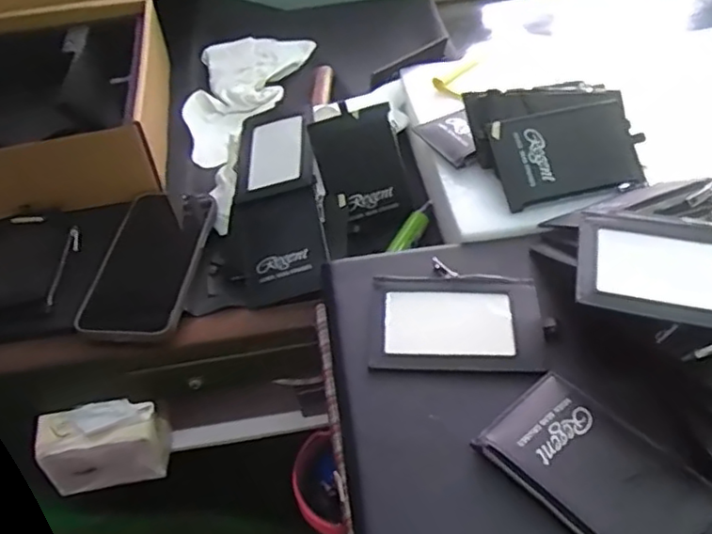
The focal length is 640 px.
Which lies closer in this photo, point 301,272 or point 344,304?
point 344,304

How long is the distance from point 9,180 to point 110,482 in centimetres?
27.5

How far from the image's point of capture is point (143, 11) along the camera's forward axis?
72.2cm

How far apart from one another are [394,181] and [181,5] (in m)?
0.495

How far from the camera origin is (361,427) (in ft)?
1.255

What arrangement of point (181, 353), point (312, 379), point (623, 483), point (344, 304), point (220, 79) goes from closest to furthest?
point (623, 483) → point (344, 304) → point (181, 353) → point (312, 379) → point (220, 79)

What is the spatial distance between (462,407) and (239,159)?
1.089ft

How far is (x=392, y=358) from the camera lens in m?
0.399

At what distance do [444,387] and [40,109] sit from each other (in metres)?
0.512

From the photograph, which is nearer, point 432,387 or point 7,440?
point 432,387

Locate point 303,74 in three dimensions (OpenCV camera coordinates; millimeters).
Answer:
(-64, -233, 774)

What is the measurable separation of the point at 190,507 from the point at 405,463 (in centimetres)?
35.0

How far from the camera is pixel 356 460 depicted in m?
0.373

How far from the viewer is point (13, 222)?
57.0 cm

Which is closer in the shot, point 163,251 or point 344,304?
point 344,304

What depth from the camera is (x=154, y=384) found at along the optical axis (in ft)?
1.694

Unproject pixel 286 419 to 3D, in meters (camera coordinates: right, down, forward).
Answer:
(-0.064, 0.141, 0.589)

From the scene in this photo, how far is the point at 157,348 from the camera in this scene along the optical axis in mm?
498

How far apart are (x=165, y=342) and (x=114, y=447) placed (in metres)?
0.101

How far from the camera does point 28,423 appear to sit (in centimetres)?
52.7

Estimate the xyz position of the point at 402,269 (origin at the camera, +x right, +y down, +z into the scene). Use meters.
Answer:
(0.033, 0.002, 0.452)

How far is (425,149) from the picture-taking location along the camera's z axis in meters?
0.560

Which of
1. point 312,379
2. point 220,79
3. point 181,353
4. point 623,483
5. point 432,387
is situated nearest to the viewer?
point 623,483
